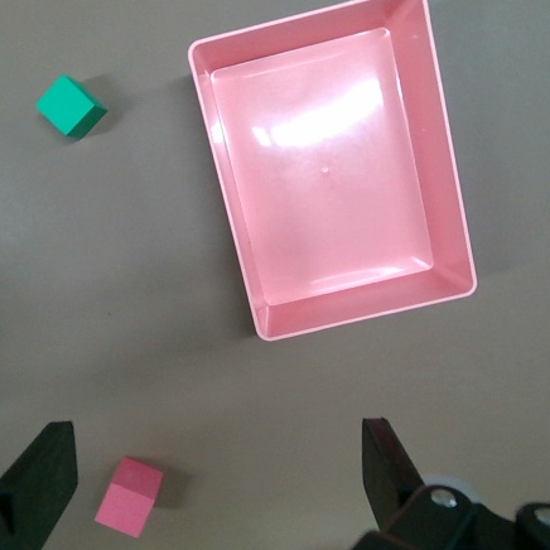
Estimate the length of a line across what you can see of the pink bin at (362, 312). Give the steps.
True span ~ 32.4 cm
Edge pixels: (303, 14), (378, 316)
Span in the image = sqrt((378 - 303)**2 + (316 - 14)**2) = 311 px
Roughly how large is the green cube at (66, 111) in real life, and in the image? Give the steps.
True span ~ 5.6 cm
Edge pixels: (54, 125), (87, 89)
Span in the image = sqrt((87 - 54)**2 + (125 - 89)**2) = 49 px
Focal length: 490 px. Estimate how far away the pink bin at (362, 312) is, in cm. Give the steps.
Distance = focal length * true span / span in the image = 490 * 32.4 / 311 = 51.0 cm
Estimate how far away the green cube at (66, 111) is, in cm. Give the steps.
Distance = focal length * true span / span in the image = 490 * 5.6 / 49 = 56.0 cm
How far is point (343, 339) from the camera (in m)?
0.63
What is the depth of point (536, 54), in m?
0.57
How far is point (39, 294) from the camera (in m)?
0.63
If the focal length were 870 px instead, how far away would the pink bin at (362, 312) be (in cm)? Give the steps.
Distance = focal length * true span / span in the image = 870 * 32.4 / 311 = 90.6 cm
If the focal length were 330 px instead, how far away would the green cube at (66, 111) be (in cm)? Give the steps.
Distance = focal length * true span / span in the image = 330 * 5.6 / 49 = 37.7 cm
